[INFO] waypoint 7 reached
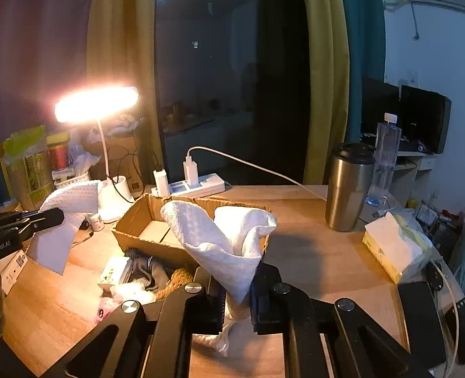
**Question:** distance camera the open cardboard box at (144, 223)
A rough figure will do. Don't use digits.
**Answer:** Four hundred twelve millimetres.

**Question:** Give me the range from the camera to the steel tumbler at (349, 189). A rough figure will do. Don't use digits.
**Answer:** Three hundred twenty-eight millimetres.

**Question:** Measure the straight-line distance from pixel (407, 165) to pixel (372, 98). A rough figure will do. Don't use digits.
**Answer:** Five hundred three millimetres.

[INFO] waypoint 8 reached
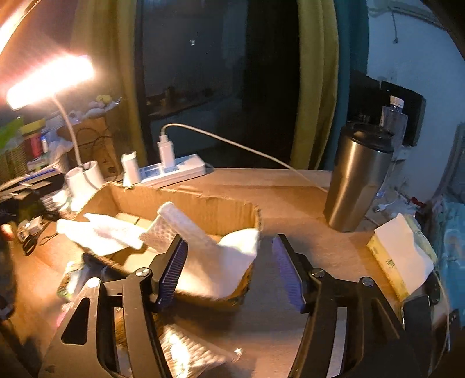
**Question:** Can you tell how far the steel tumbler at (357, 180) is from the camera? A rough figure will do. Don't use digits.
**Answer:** One hundred ninety-six millimetres.

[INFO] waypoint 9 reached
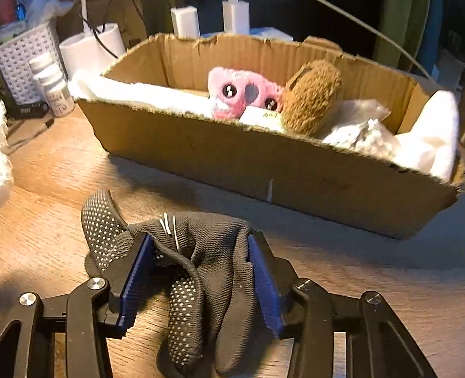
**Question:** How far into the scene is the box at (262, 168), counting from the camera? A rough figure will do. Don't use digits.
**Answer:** One hundred thirty-two millimetres.

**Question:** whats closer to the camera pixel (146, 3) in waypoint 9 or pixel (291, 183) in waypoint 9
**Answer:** Pixel (291, 183) in waypoint 9.

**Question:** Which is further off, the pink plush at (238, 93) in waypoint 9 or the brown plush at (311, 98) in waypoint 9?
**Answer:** The pink plush.

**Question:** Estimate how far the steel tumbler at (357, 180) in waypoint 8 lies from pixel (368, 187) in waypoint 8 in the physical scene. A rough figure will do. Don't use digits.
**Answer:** Twenty millimetres.

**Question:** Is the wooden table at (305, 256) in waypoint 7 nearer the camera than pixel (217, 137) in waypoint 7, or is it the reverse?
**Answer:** The wooden table at (305, 256) in waypoint 7.

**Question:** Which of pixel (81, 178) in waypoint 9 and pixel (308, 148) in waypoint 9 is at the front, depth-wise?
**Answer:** Pixel (308, 148) in waypoint 9.

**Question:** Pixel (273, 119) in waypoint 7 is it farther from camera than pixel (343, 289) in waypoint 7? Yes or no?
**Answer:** Yes.

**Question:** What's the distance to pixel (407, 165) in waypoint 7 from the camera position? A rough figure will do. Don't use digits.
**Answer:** Nine hundred ninety-three millimetres.

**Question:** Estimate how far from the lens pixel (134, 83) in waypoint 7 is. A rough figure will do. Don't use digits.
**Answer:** Five hundred forty-seven millimetres.

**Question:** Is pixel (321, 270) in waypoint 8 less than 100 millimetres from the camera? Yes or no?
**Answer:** Yes.

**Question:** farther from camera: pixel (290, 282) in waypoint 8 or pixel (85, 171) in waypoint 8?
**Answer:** Pixel (85, 171) in waypoint 8.

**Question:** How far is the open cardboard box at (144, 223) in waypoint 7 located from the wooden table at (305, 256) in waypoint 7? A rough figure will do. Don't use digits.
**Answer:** Three hundred twenty-eight millimetres.

